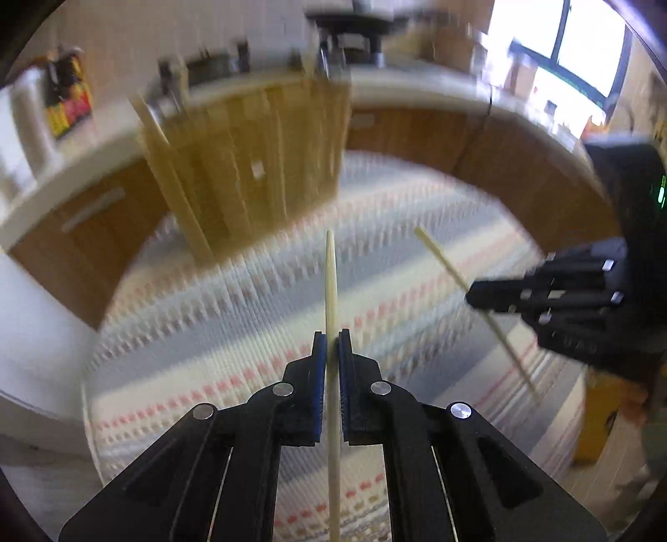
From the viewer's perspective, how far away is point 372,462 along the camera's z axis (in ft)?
0.528

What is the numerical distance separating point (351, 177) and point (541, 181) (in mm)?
832

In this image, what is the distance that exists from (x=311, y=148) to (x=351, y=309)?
0.152m

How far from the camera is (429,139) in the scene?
22.58 inches

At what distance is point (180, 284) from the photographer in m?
0.228

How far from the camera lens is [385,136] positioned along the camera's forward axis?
0.504 metres

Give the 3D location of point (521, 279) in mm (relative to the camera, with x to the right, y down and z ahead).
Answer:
(128, 2, 140)

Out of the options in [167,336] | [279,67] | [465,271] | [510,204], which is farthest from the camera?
[510,204]

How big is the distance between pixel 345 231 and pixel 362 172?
0.121 metres

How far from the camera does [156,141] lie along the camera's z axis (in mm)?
115

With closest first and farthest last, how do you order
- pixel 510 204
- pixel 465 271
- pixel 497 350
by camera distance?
pixel 497 350 < pixel 465 271 < pixel 510 204

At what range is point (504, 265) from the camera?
0.924ft

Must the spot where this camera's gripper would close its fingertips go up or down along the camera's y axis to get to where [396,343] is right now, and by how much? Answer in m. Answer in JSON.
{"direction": "down", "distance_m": 0.025}

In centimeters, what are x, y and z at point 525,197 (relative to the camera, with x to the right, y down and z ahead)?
(74.6, -30.8, 75.5)

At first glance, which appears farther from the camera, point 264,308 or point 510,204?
point 510,204

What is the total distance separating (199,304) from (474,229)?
1.128 feet

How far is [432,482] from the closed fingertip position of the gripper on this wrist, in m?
0.093

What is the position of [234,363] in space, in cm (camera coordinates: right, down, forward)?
(-8.4, 7.3, 19.5)

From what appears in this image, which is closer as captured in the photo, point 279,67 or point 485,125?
point 279,67

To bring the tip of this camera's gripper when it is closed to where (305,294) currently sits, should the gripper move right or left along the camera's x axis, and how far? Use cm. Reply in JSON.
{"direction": "left", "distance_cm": 2.6}

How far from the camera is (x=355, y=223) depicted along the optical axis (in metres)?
0.288

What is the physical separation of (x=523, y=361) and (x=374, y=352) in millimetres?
176

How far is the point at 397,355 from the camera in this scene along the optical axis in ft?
0.696

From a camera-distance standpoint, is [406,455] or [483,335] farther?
[483,335]

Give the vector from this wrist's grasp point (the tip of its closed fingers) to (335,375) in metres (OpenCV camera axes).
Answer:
(0.001, 0.017, -0.003)

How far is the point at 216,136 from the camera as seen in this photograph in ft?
0.467

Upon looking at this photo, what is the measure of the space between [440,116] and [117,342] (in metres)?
0.755
